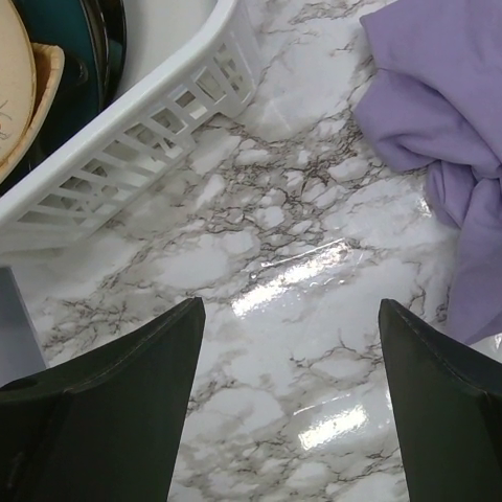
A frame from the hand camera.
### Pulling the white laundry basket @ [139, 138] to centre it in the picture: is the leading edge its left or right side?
right

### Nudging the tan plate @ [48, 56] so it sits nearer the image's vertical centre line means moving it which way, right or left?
right

